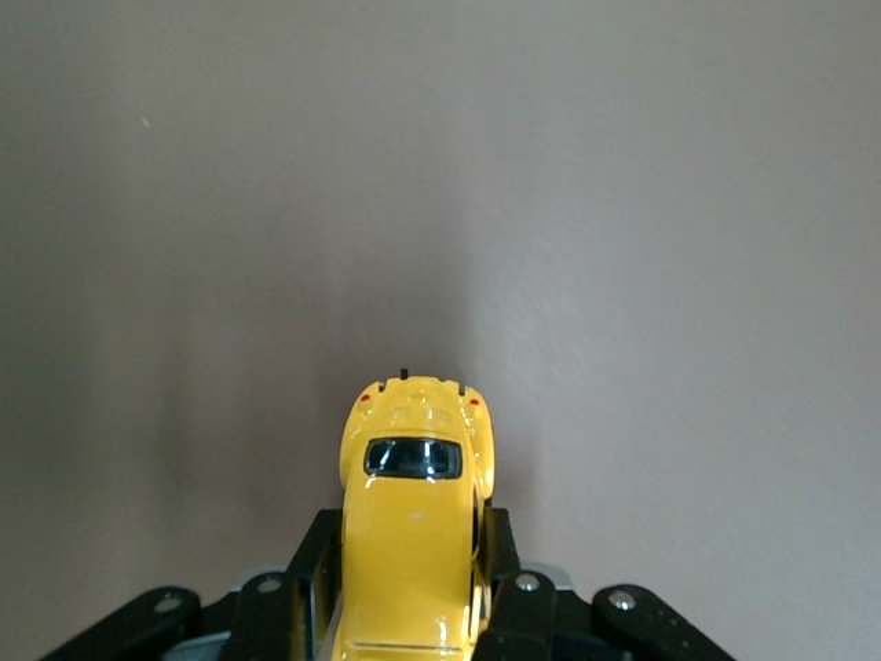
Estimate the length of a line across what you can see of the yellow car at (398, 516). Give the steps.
Real size ≈ 3.7 cm
Opposite edges: (343, 514), (482, 519)
Size in the image = √((482 - 343)² + (519 - 514)²) = 139 px
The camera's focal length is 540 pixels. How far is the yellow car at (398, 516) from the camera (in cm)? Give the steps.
Distance from the camera = focal length · real size / size in the image = 540 · 3.7 / 139 = 14.4 cm
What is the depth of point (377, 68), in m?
0.19
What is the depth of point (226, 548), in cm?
18.6
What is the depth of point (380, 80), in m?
0.19
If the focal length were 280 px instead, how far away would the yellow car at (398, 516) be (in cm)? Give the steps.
Distance from the camera = focal length · real size / size in the image = 280 · 3.7 / 139 = 7.5 cm
